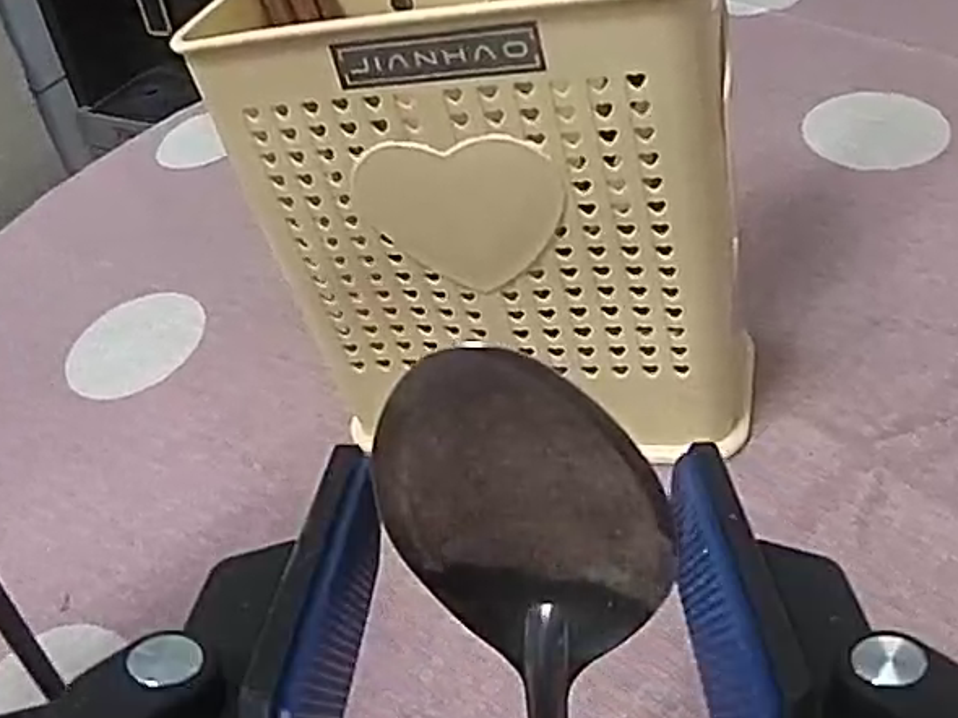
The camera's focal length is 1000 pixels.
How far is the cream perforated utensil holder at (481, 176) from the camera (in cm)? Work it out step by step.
Real size ~ 13.4 cm
Opposite edges: (251, 209), (729, 178)
Apparent size = sqrt((729 - 251)**2 + (209 - 178)**2) = 479 px
Depth = focal length * real size / apparent size = 1000 * 13.4 / 479 = 28.0 cm
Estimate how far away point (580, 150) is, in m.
0.244
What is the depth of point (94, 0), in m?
1.045
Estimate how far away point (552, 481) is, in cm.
11.2
